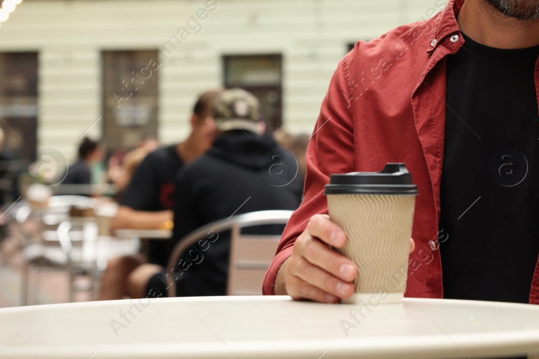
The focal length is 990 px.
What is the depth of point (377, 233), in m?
1.406
